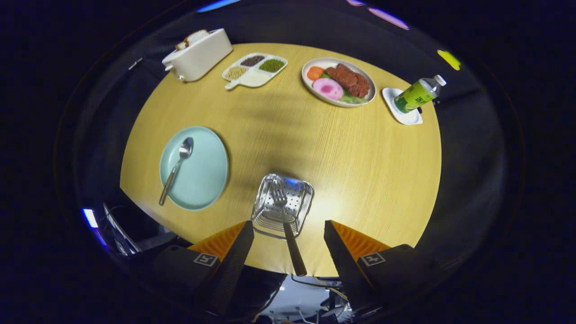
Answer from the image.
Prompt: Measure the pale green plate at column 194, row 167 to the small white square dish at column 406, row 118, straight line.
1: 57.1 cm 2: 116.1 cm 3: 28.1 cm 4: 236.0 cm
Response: 1

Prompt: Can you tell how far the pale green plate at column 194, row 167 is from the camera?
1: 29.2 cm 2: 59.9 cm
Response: 1

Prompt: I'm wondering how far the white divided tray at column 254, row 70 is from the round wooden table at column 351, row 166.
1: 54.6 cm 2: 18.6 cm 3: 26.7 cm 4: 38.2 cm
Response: 4

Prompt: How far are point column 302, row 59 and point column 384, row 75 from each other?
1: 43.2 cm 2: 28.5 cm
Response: 2

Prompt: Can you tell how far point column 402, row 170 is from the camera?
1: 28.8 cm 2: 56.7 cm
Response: 1

